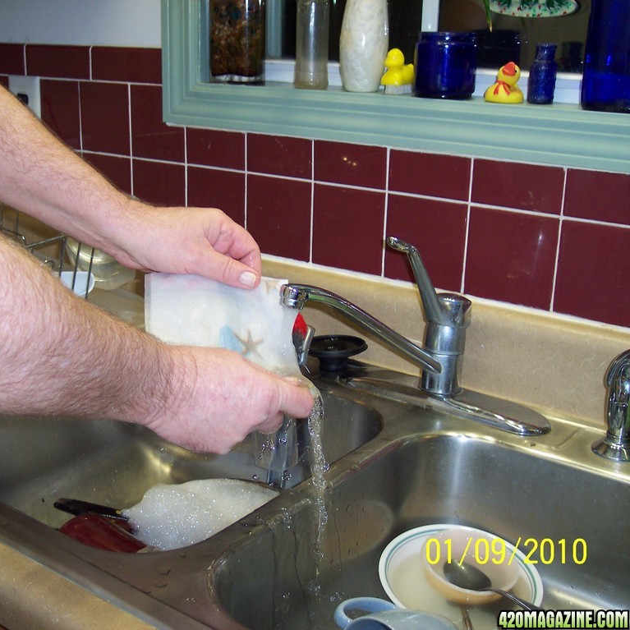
distance from point (52, 477) to the spoon in sink located at (480, 582), in m? about 0.51 m
depth from camera for the spoon in sink
Give it in m. about 1.36 m
Estimate depth: the chrome faucet located at (426, 355). Give it in m. about 1.45 m
Determine whether point (488, 204) is positioned at a distance of less than 0.6 m from the camera. no
